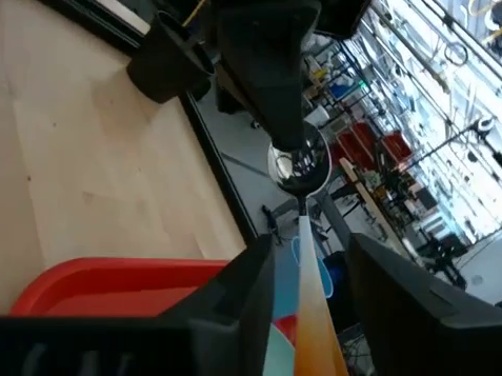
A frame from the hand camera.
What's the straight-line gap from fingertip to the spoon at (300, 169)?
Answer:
Roughly 69 millimetres.
